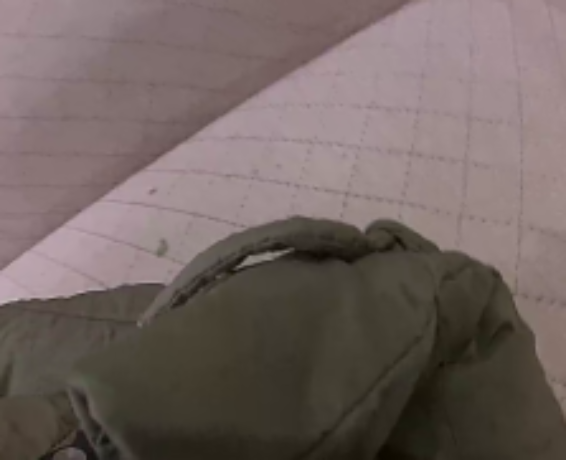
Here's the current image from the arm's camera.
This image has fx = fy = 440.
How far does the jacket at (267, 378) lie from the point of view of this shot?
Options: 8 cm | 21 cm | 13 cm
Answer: 8 cm
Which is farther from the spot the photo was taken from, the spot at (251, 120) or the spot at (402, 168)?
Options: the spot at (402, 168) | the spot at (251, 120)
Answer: the spot at (251, 120)
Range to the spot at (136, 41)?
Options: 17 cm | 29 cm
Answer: 29 cm
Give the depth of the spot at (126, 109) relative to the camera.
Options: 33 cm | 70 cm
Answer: 33 cm
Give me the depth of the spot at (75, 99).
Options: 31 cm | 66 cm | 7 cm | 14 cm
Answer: 31 cm
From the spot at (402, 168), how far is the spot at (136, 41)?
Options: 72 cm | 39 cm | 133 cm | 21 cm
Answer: 21 cm
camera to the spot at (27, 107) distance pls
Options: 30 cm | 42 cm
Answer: 30 cm
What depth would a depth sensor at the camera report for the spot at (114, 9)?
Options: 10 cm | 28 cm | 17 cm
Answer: 28 cm
